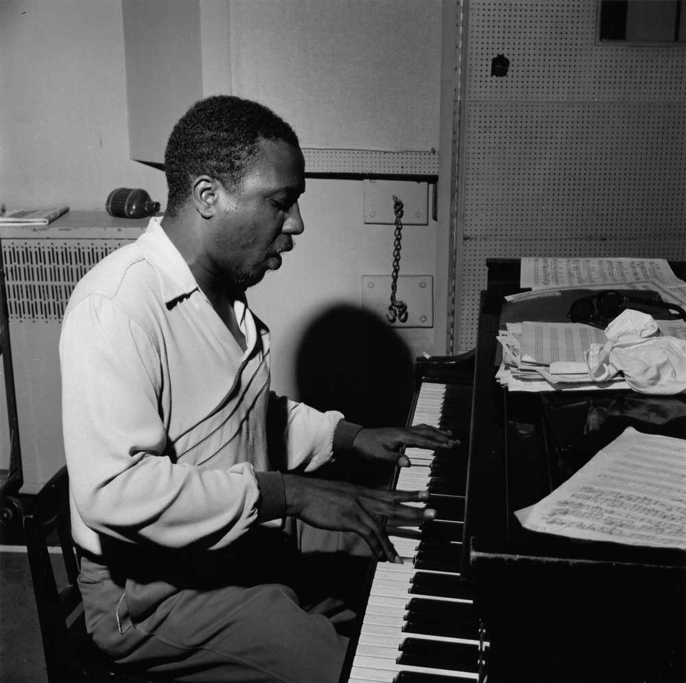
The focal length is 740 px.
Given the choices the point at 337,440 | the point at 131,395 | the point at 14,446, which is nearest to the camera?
the point at 131,395

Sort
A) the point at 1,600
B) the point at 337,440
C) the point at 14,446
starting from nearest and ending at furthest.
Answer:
the point at 337,440, the point at 1,600, the point at 14,446

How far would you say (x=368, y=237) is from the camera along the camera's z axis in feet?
9.69

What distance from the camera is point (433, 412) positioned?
174 cm

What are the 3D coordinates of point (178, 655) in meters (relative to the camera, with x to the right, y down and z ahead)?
(-0.28, 0.54, 1.27)

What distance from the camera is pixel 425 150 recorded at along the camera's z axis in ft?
8.73

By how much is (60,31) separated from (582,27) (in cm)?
202

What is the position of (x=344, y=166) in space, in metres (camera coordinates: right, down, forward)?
(0.00, -0.63, 2.69)

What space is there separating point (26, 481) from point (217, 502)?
7.01 ft

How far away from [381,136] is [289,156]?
1.37 meters

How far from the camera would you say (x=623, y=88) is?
2.44 metres

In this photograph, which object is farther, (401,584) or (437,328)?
(437,328)

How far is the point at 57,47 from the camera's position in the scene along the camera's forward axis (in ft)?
9.88

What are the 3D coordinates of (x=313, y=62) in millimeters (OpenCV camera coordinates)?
(-101, -973, 2592)

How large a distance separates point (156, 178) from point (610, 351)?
7.86ft

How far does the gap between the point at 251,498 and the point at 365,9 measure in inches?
76.8

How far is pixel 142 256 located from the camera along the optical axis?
52.2 inches

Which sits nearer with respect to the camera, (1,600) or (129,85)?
(1,600)

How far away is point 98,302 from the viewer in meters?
1.19

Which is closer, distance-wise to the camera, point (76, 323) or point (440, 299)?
point (76, 323)

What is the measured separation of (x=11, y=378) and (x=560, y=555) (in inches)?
104

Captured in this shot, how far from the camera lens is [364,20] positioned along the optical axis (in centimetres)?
256

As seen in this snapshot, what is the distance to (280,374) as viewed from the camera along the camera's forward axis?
3070 millimetres
